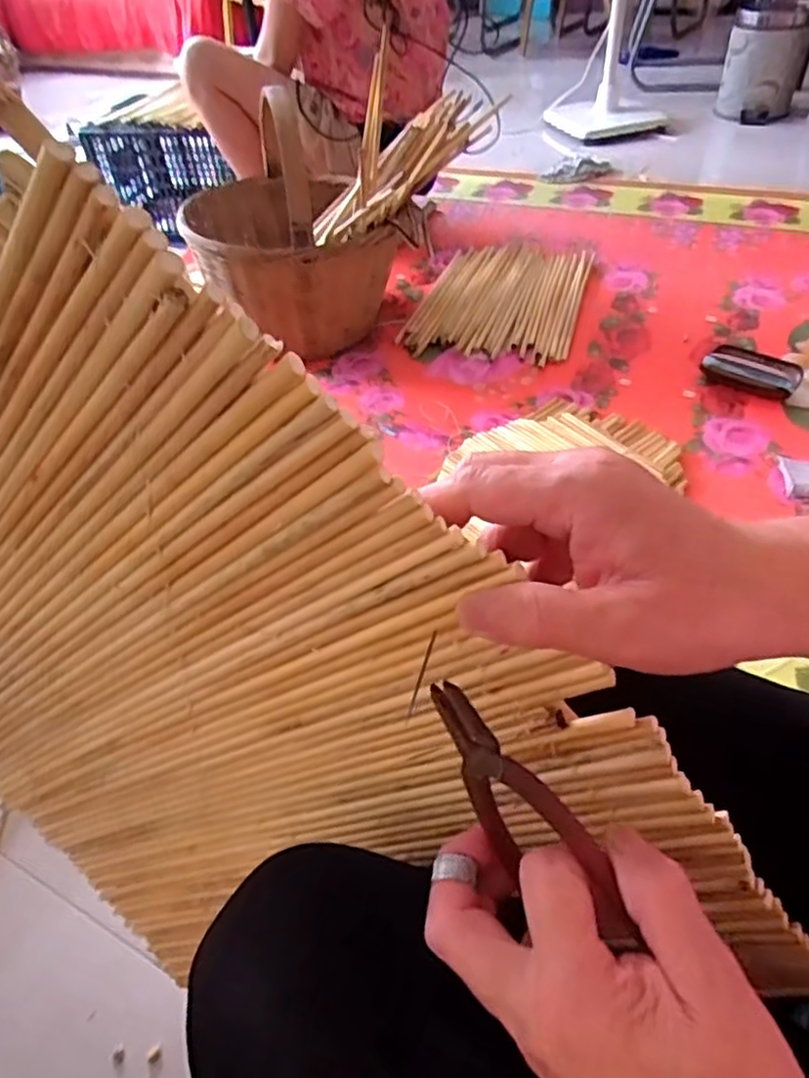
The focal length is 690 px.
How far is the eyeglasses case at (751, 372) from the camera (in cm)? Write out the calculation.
Endpoints: (703, 358), (800, 386)
True span ≈ 18.1 cm
Span in the image = √((800 - 703)² + (386 - 358)²) = 101 px
Depth = focal length × true span / span in the image = 690 × 18.1 / 101 = 123.7 cm
